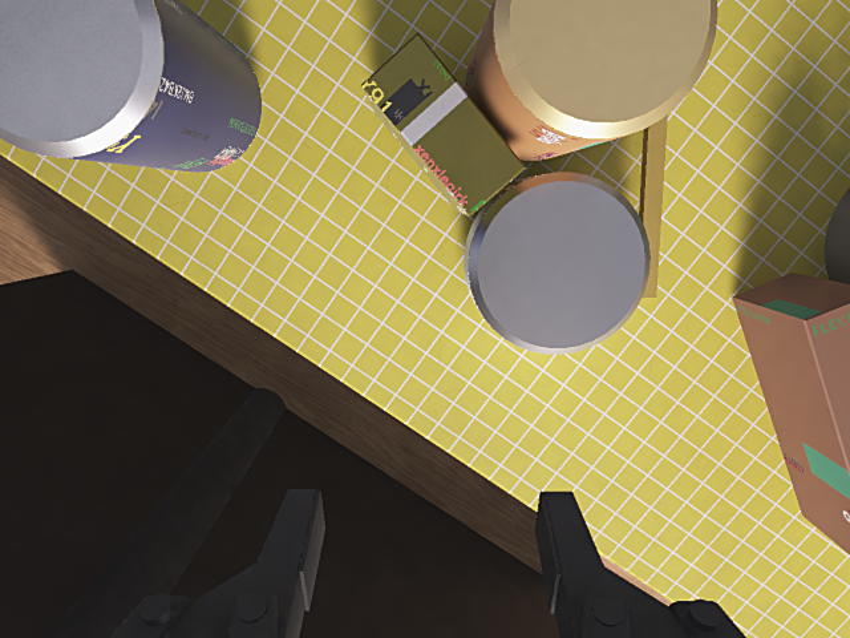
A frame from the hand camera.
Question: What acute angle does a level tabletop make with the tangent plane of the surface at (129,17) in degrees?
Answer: 0

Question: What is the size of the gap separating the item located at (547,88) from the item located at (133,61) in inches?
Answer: 4

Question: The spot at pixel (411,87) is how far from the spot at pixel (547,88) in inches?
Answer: 2

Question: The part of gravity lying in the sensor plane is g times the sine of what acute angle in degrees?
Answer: 12

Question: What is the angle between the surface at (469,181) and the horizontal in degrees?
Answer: 0

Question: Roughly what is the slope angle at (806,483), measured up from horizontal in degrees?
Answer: 90

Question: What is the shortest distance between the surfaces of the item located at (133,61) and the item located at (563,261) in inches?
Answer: 4

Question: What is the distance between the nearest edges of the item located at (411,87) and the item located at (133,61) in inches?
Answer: 2

